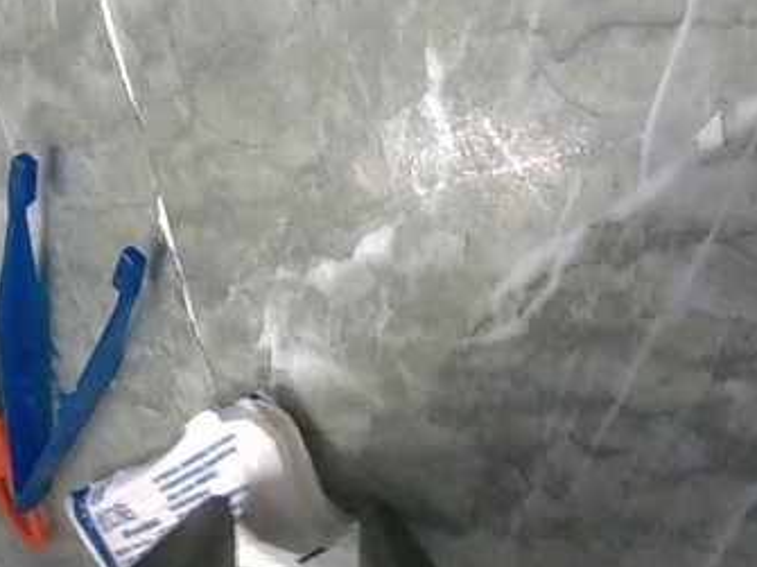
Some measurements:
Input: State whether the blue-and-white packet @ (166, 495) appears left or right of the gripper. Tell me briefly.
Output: The blue-and-white packet @ (166, 495) lies to the gripper's left.
